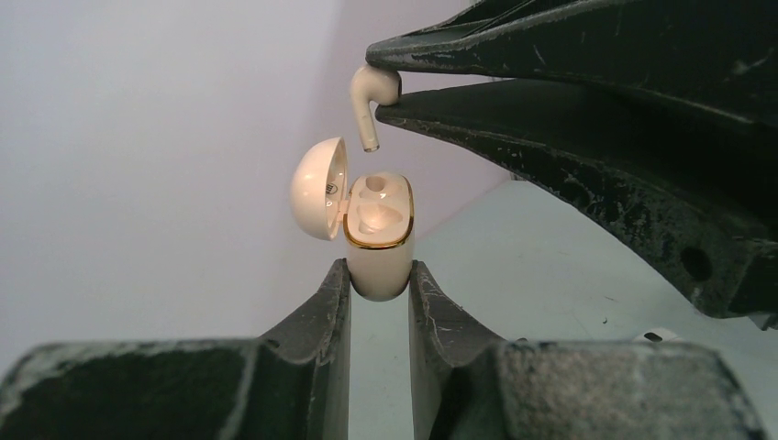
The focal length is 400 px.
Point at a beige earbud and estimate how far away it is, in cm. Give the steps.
Location: (376, 84)
Endpoints: (362, 144), (380, 70)
Size in the image = sqrt((380 - 362)^2 + (144 - 70)^2) = 76 px
True size ≈ 2.7 cm
Depth = focal length * true size / size in the image = 400 * 2.7 / 76 = 14.2 cm
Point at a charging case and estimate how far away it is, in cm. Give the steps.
Location: (373, 213)
Endpoints: (307, 151), (410, 268)
Size in the image = sqrt((410 - 307)^2 + (268 - 151)^2) = 156 px
True size ≈ 4.9 cm
Depth = focal length * true size / size in the image = 400 * 4.9 / 156 = 12.6 cm
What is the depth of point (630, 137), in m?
0.095
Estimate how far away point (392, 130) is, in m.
0.823
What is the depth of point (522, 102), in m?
0.118
